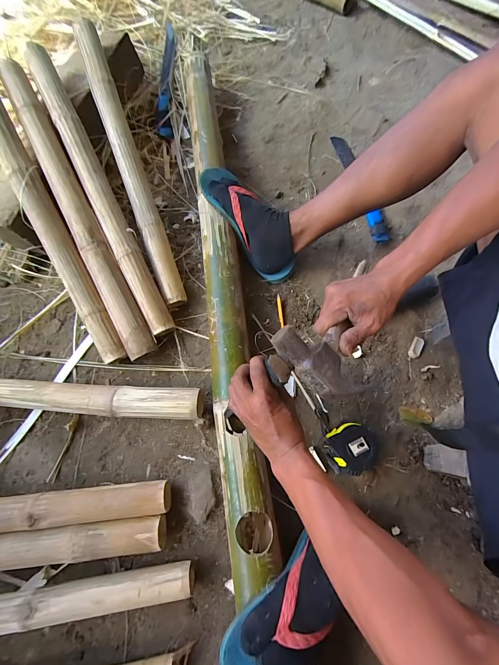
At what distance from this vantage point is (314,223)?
0.543 metres

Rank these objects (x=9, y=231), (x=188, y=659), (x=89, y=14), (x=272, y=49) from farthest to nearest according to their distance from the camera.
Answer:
(x=272, y=49) → (x=89, y=14) → (x=9, y=231) → (x=188, y=659)

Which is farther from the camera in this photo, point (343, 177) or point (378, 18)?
point (378, 18)

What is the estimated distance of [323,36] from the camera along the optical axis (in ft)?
3.303

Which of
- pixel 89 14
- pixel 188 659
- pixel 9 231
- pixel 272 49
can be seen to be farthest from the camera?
pixel 272 49

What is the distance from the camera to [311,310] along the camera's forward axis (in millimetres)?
615

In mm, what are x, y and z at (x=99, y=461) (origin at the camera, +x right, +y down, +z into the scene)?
(-271, 234, 536)

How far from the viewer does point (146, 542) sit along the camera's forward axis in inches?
17.51

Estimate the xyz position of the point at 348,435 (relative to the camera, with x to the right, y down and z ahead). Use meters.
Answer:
(0.166, 0.172, 0.498)

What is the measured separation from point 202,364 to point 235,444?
0.569 ft

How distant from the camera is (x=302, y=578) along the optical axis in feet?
1.233

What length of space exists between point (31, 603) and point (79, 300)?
0.469 meters

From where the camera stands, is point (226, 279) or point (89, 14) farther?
point (89, 14)

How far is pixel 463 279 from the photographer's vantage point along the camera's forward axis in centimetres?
47.3

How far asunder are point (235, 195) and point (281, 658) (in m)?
0.691

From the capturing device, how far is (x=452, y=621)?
217 millimetres

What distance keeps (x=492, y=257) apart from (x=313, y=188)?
480 mm

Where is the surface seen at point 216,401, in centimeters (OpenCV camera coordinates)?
(-5.5, 11.4, 48.9)

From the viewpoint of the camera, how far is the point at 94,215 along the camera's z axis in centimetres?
58.0

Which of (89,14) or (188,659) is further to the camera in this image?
(89,14)

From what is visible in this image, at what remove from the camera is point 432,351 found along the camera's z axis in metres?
0.602

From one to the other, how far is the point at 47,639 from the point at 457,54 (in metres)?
1.785

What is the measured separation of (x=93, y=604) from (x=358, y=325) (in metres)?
0.539
